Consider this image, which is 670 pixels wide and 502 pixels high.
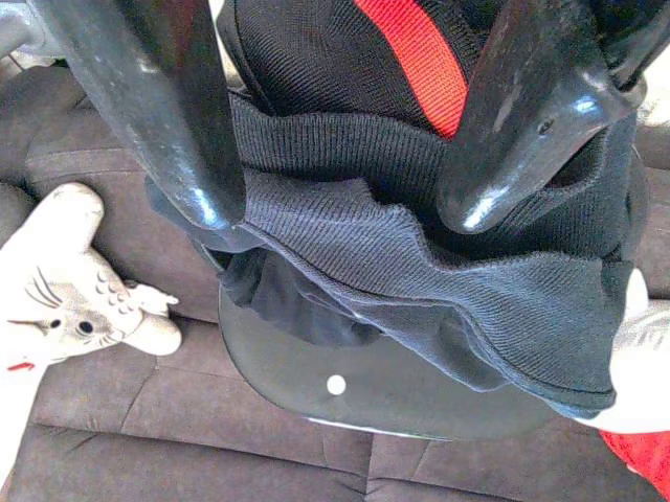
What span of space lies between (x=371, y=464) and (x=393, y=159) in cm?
100.6

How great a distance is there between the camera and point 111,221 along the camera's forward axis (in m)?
0.74

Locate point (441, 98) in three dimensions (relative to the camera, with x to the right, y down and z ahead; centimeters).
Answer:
(2.6, -3.9, 10.3)

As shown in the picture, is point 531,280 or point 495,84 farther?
point 531,280

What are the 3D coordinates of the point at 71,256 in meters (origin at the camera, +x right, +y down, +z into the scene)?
(-0.463, 0.002, 0.730)

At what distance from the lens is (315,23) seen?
4.41 inches

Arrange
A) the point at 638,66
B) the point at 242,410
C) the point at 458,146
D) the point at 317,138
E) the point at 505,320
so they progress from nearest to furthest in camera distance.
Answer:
the point at 638,66 < the point at 458,146 < the point at 317,138 < the point at 505,320 < the point at 242,410

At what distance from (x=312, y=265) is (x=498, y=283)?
5.7cm

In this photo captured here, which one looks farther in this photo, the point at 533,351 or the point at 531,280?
the point at 533,351

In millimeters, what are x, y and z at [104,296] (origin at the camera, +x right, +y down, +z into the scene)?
(-456, 81, 822)

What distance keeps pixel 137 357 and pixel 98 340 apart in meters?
0.15

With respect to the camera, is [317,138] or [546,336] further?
[546,336]

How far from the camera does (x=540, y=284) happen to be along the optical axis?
0.12 m

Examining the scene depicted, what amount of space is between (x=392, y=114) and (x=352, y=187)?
0.02 meters

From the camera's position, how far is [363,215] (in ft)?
0.35

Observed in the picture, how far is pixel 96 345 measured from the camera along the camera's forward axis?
891mm

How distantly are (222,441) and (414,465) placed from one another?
0.45 meters

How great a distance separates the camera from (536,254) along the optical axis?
0.12 m

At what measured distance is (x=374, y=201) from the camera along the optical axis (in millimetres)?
107

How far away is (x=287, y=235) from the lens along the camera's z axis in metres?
0.12

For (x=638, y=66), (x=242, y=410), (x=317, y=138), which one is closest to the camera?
(x=638, y=66)

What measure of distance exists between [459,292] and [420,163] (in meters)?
0.04

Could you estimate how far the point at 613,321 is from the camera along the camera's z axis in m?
0.14
